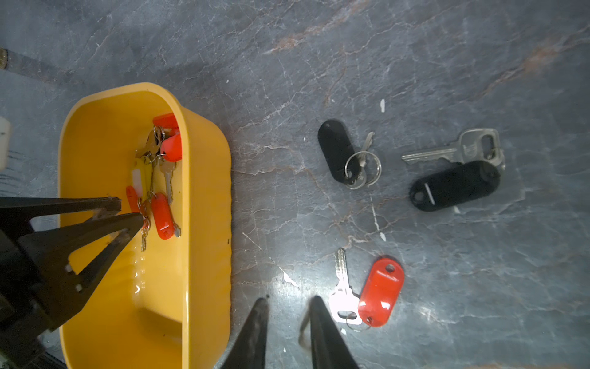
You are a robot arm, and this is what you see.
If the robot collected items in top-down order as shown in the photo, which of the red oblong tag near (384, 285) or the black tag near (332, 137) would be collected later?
The red oblong tag
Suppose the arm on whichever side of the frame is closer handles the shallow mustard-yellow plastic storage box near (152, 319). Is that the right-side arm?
No
